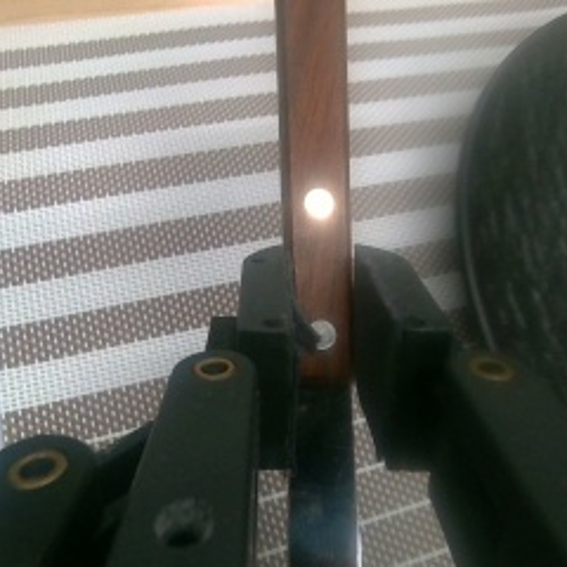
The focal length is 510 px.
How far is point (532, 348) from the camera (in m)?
0.140
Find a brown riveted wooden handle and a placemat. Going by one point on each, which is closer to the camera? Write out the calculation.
Brown riveted wooden handle: pixel (313, 178), depth ≈ 10.1 cm
Placemat: pixel (124, 213), depth ≈ 15.3 cm
Comparison: 10.1 < 15.3
Answer: brown riveted wooden handle
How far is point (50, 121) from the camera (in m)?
0.165
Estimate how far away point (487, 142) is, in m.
0.154
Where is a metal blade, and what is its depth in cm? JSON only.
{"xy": [324, 497], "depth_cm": 9.2}
